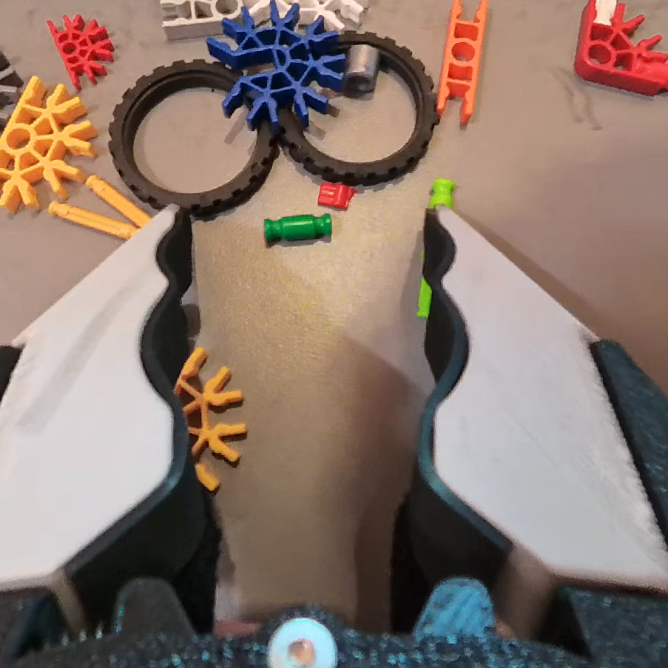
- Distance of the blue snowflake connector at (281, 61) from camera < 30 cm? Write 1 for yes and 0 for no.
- 1
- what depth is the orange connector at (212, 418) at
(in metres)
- 0.147 m
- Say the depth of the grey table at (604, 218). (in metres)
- 0.160 m
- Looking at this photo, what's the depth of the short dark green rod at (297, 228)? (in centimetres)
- 15.0 cm
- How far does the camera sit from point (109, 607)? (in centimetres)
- 6.9 cm
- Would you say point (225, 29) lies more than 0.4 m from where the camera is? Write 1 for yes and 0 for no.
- 0
